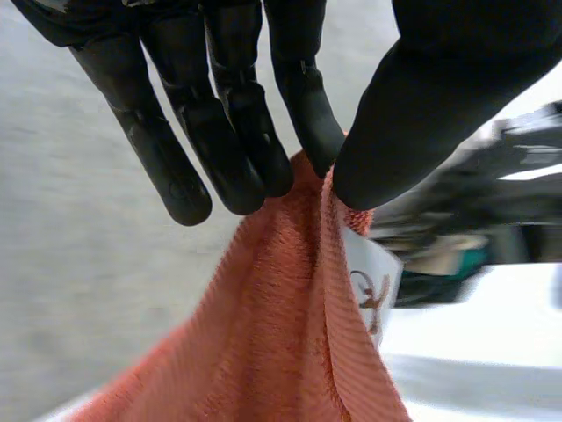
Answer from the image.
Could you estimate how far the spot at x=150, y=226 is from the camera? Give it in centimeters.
65.9 cm
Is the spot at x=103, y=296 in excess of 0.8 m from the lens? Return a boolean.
False
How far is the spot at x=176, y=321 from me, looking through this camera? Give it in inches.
26.3 in
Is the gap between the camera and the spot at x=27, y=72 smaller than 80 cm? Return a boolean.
True
